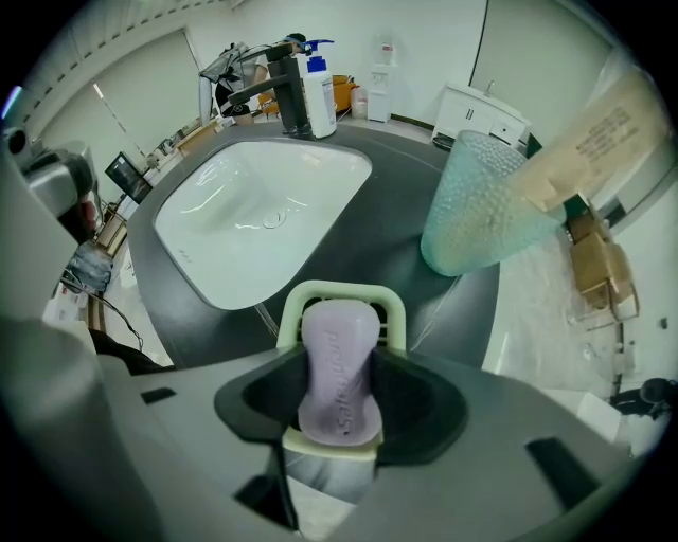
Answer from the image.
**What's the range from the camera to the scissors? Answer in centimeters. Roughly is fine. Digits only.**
Not found

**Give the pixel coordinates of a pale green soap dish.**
(341, 292)

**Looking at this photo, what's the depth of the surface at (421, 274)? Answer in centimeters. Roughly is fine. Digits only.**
13

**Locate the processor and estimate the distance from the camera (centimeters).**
No processor in view

